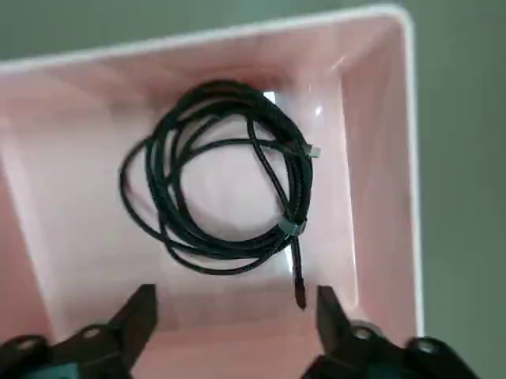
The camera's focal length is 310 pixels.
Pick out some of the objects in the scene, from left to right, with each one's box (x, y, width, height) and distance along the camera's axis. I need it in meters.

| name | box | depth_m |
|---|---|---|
| pink plastic bin | [0, 6, 423, 373] | 0.284 |
| coiled black cable | [119, 81, 193, 228] | 0.259 |

